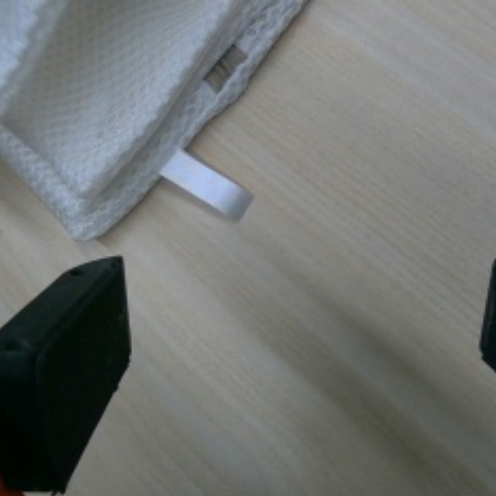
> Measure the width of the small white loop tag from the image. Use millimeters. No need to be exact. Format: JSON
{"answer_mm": 12}
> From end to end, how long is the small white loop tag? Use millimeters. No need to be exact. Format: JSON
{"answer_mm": 32}
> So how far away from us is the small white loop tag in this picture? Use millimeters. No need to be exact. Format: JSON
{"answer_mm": 157}
